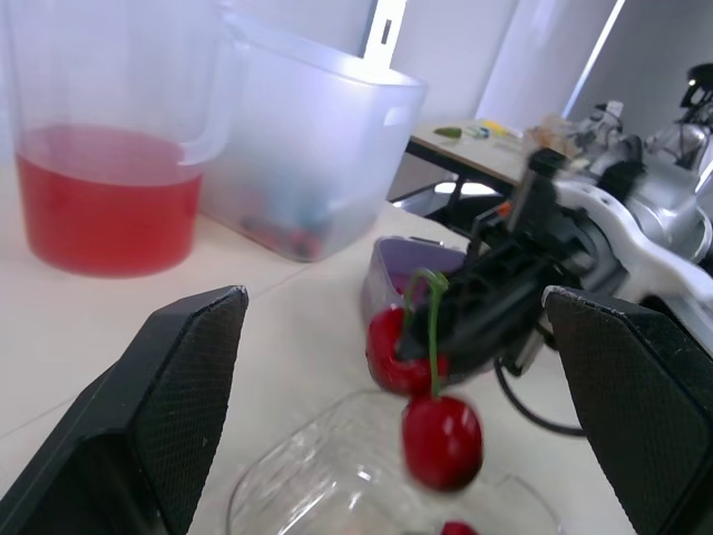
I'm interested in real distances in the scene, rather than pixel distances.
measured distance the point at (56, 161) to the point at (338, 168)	26.3 centimetres
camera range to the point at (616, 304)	7.9 centimetres
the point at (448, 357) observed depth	14.0 centimetres
